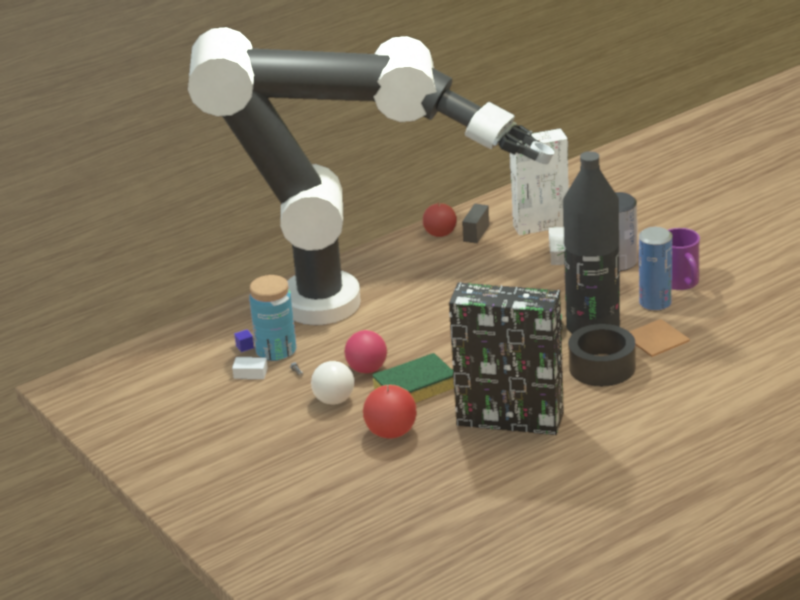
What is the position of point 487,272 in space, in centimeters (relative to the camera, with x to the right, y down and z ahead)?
(14.9, -4.7, 353.0)

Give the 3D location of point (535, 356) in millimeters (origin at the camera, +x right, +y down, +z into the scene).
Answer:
(199, 83, 3050)

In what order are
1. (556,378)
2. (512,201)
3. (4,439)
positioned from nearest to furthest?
(556,378) < (512,201) < (4,439)

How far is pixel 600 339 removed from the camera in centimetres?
328.0

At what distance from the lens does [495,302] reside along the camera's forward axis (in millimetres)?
3029

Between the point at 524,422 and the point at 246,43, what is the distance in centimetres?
74.1

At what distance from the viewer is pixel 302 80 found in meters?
3.26

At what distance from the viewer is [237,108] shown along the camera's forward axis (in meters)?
3.22

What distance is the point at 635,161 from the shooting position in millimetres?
3829

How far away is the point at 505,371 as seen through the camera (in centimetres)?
307.8

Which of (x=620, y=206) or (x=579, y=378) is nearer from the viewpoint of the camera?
(x=579, y=378)

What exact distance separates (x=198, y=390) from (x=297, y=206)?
0.33 meters

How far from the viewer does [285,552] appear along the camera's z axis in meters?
2.92

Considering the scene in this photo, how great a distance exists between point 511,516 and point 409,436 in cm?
25.4

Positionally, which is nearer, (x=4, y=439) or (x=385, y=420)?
(x=385, y=420)

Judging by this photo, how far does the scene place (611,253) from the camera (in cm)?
325.9

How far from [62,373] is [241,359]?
296 mm
